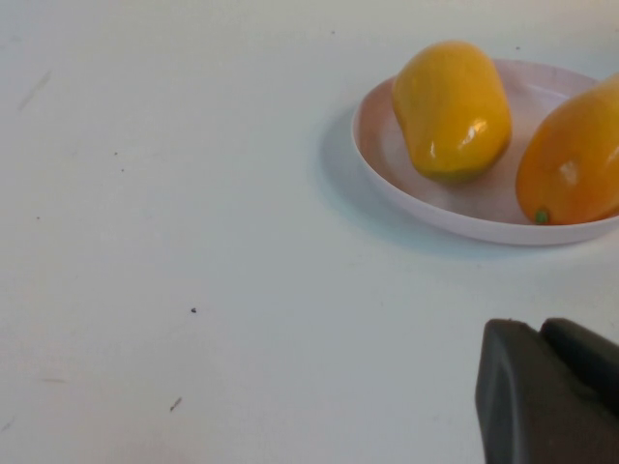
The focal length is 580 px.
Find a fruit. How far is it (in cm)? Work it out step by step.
Pixel: (448, 92)
Edges: (401, 129), (505, 94)
Size in pixels = √((505 − 401)² + (129 − 94)²) = 110 px
Physical size ≈ 5.7 cm
Depth = focal length × physical size ÷ size in pixels = 580 × 5.7 ÷ 110 = 30.1 cm
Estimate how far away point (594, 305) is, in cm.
27.3
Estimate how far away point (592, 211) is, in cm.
27.2
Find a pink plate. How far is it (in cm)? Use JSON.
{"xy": [480, 210], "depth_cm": 32.2}
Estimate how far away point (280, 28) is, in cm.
51.5
